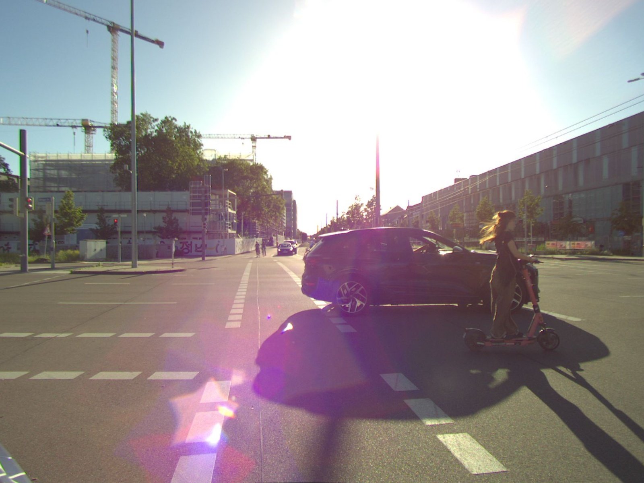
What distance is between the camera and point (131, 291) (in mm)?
11475

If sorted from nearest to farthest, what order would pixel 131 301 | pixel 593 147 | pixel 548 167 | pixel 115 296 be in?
pixel 131 301
pixel 115 296
pixel 593 147
pixel 548 167

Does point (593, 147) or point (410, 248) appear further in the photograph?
point (593, 147)

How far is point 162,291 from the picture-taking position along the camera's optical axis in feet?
37.7

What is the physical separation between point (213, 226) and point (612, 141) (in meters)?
56.6

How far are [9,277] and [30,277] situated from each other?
2.24 feet

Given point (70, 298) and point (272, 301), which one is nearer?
point (272, 301)

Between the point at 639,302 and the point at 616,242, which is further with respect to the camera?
the point at 616,242

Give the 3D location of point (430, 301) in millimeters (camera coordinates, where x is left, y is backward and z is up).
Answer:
(-2023, -7653, -1091)

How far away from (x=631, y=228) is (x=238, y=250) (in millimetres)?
49622

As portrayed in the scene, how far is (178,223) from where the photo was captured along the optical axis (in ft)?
178

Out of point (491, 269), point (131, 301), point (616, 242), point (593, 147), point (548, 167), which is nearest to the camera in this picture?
point (491, 269)

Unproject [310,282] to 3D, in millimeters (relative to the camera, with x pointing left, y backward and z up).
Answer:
(223, -7678, -769)

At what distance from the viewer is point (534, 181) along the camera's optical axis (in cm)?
7585

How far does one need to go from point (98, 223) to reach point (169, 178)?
19355mm

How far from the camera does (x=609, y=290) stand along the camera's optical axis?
1029cm

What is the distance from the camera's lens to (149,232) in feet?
179

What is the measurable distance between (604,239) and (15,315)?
68951 mm

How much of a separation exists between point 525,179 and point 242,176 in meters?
54.3

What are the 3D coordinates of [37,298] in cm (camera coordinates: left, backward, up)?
(742, -1014, -144)

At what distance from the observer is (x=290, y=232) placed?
8.37 metres

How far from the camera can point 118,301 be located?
969cm

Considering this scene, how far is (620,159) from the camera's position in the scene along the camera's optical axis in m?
56.0
